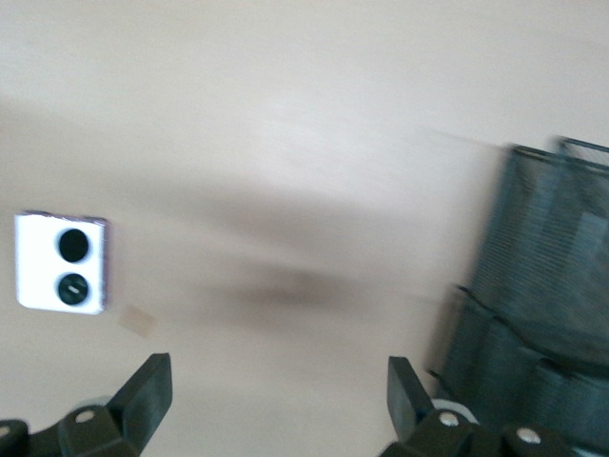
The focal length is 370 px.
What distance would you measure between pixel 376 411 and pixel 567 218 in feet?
0.816

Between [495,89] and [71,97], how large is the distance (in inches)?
14.49

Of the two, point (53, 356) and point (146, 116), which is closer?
point (146, 116)

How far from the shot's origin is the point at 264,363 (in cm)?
35.4

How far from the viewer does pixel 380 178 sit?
32.8 cm

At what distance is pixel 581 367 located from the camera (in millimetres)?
203

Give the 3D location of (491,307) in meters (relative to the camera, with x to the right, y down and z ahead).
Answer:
(0.145, 0.061, 0.288)

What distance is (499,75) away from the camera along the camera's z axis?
316mm

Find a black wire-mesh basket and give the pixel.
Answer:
(542, 287)

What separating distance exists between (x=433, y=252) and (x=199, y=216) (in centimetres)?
21.6

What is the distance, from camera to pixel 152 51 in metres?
0.312

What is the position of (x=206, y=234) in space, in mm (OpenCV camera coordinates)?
(-91, 4, 335)

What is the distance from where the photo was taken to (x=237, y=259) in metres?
0.339

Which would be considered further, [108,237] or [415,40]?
[108,237]

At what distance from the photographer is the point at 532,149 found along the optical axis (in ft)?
1.061

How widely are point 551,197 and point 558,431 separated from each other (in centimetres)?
14.4

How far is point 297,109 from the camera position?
31.9cm
